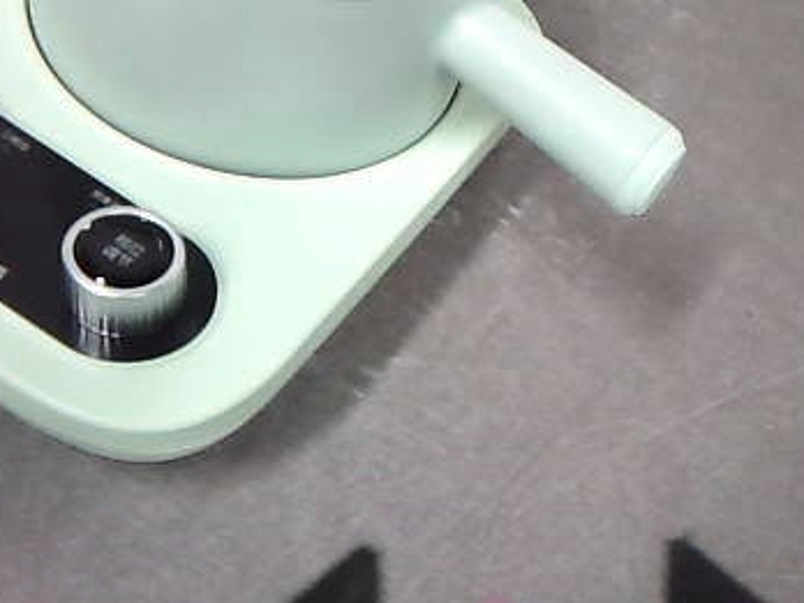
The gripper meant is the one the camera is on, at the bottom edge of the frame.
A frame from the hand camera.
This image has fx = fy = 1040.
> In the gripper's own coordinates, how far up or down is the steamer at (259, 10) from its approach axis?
5.0 cm up
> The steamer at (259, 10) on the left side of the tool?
Yes
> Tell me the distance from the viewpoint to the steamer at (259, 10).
28.7 cm
